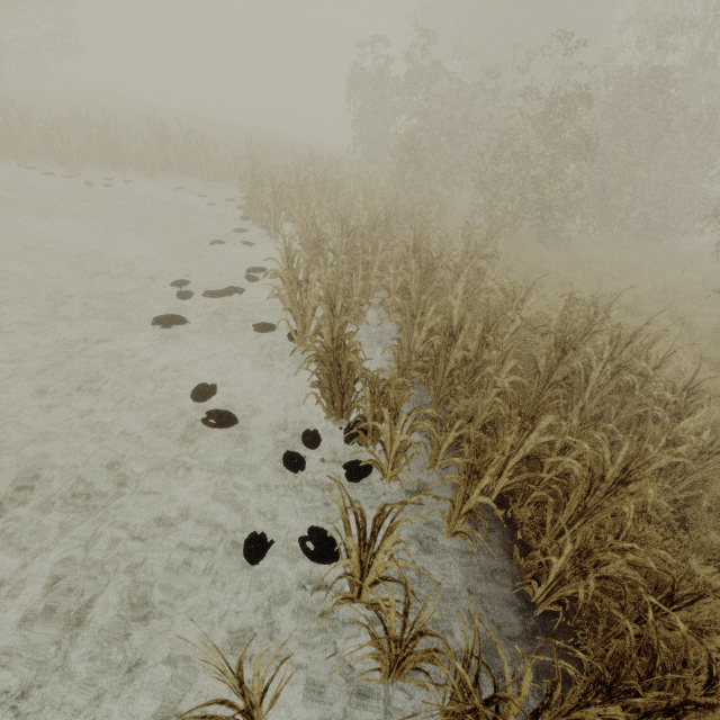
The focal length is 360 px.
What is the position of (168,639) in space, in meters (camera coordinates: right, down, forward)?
(-1.77, 2.58, 3.33)

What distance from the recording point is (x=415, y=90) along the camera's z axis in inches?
560

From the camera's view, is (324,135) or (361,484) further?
(324,135)

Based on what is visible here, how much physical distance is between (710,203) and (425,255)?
15484 mm

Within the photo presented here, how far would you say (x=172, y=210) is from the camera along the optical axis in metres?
12.2

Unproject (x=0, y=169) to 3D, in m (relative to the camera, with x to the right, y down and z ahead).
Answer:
(-12.64, -6.70, 12.66)

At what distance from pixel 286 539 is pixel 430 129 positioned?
1533 centimetres

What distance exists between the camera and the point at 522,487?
4684mm

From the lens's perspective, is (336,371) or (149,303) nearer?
(336,371)

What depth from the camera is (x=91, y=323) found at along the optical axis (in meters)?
6.86

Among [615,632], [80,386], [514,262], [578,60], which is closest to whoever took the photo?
[615,632]

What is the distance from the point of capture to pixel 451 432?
438 cm

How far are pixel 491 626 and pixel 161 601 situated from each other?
10.7 feet

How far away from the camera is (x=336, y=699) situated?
3055mm

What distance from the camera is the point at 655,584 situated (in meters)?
2.68

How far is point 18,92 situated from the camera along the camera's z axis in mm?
22766

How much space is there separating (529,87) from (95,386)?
45.2 ft

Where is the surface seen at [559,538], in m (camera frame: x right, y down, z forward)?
(2.18, 1.95, 3.94)

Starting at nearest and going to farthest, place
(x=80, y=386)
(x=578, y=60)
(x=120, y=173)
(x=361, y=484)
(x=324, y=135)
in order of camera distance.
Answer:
(x=361, y=484), (x=80, y=386), (x=120, y=173), (x=578, y=60), (x=324, y=135)

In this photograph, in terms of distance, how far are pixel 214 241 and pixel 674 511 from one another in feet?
36.8

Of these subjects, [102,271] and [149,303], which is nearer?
[149,303]

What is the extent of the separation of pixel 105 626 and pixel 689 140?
20678mm

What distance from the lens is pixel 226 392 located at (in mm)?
5949
